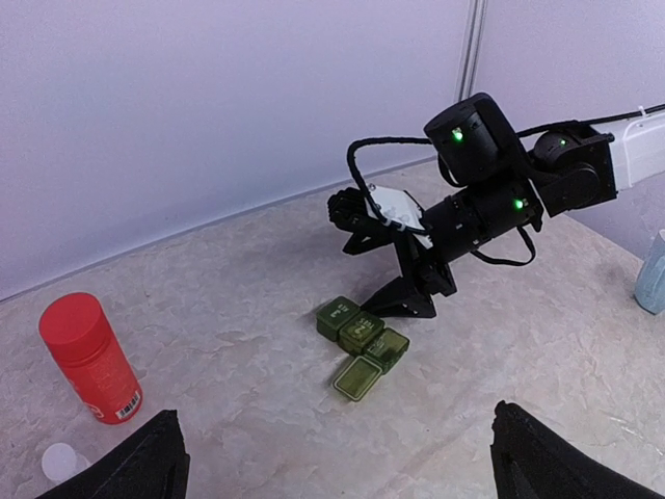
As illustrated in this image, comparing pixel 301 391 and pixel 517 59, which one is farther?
pixel 517 59

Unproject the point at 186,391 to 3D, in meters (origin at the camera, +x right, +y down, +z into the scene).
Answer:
(-0.129, 0.124, 0.289)

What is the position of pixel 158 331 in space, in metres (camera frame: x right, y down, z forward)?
(-0.178, 0.082, 0.340)

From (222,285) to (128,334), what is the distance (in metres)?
0.122

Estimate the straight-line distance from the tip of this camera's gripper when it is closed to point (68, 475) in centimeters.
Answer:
20.1

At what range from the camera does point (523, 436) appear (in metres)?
0.075

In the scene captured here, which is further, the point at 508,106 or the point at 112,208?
the point at 508,106

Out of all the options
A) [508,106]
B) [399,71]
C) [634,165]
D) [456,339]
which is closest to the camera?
[634,165]

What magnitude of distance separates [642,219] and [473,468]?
0.668 m

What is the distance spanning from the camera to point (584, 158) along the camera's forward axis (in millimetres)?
247

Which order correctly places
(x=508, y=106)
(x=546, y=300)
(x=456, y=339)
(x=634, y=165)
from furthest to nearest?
1. (x=508, y=106)
2. (x=546, y=300)
3. (x=456, y=339)
4. (x=634, y=165)

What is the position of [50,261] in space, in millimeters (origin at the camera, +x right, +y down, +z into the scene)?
(-382, 15, 393)

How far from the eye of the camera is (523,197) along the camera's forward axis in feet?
0.969

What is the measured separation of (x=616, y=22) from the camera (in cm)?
46.8

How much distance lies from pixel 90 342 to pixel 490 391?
1.107ft

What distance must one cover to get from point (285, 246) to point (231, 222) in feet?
0.320

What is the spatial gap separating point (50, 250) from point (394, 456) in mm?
472

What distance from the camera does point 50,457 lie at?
0.161 metres

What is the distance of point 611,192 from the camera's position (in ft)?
0.816

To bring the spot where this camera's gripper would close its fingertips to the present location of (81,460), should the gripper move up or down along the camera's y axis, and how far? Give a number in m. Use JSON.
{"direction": "down", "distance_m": 0.088}

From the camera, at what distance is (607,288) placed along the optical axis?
1.489 ft

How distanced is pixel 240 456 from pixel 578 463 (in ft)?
0.833

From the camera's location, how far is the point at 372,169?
2.397 ft

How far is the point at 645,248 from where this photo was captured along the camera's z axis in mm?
582

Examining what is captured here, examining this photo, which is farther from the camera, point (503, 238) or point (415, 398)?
point (503, 238)

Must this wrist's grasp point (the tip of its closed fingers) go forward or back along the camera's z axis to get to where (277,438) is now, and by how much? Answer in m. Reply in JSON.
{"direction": "forward", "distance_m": 0.170}

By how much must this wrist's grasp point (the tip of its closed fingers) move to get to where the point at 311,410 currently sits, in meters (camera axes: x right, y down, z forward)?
(-0.020, 0.083, 0.194)
